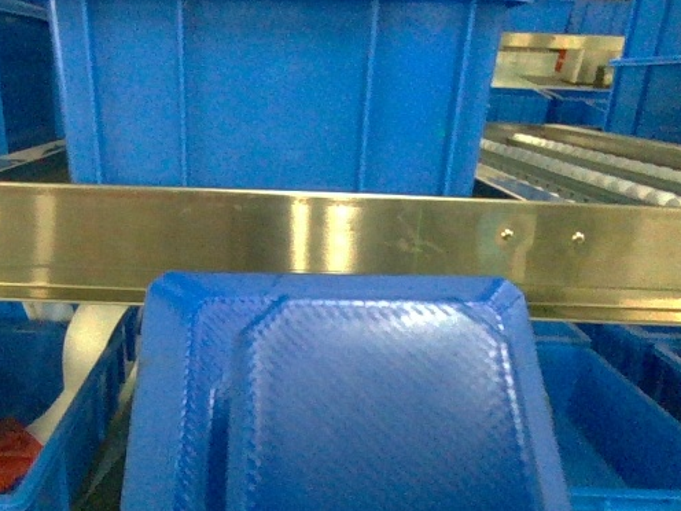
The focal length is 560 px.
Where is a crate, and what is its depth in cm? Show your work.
Pixel: (269, 96)
Endpoints: (59, 74), (487, 86)
Span in the image = sqrt((487 - 59)**2 + (86 - 74)**2) = 428 px
Physical span ~ 30.2 cm
Distance = focal length * physical span / span in the image = 560 * 30.2 / 428 = 39.5 cm
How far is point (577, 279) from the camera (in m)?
0.436
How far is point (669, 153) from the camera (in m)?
0.913
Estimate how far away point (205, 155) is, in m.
0.409
